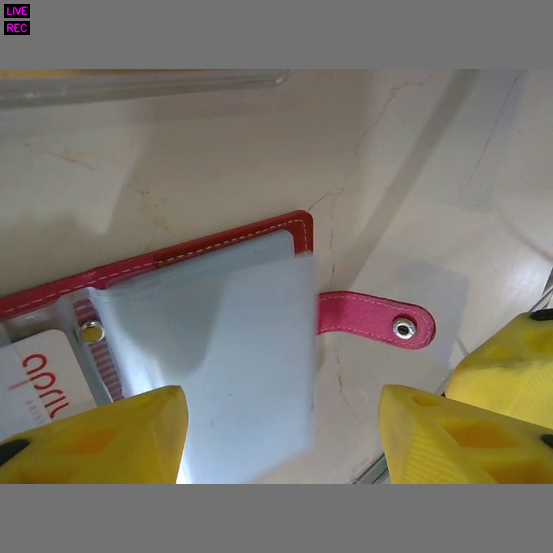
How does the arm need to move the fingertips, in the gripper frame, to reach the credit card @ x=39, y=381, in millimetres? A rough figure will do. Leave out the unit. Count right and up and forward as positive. [-59, 14, -8]
